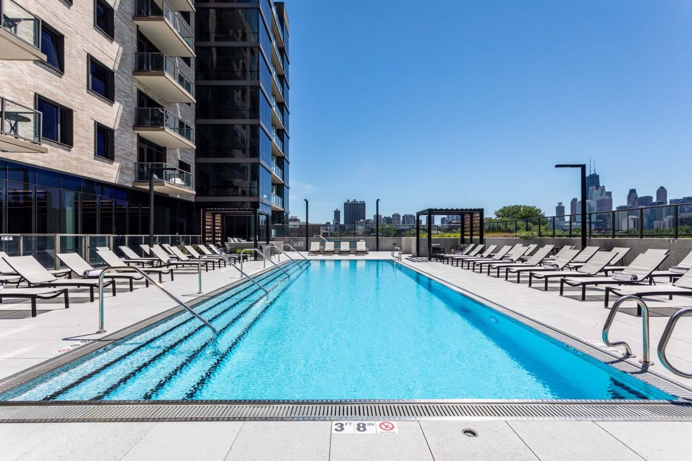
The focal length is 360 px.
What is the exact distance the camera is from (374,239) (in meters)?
27.2

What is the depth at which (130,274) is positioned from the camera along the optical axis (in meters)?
9.79

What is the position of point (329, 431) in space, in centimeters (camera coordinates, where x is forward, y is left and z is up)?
(244, 11, -136)

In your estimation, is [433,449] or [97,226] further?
[97,226]

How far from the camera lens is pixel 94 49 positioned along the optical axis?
45.3ft

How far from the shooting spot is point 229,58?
2517 cm

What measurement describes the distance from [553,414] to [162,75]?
1913cm

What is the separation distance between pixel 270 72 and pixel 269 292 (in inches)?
961

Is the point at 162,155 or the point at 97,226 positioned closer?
the point at 97,226

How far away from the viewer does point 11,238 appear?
351 inches

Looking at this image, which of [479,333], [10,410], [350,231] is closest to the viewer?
[10,410]

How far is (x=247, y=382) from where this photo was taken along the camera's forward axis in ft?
12.7

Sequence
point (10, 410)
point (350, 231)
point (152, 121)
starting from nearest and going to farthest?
point (10, 410)
point (152, 121)
point (350, 231)

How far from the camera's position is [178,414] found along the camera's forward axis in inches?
104

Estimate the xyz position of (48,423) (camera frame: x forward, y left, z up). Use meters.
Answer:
(2.53, 2.09, -1.35)

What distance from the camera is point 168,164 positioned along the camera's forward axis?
18578 mm

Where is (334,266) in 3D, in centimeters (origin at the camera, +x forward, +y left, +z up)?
(1605, 50, -162)

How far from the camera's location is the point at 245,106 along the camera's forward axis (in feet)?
82.6

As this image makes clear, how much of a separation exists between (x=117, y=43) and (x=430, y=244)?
16.7 m

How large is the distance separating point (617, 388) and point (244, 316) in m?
5.51

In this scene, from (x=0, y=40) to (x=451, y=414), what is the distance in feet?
42.6

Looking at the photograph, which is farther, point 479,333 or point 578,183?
point 578,183

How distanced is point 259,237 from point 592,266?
20.6 metres
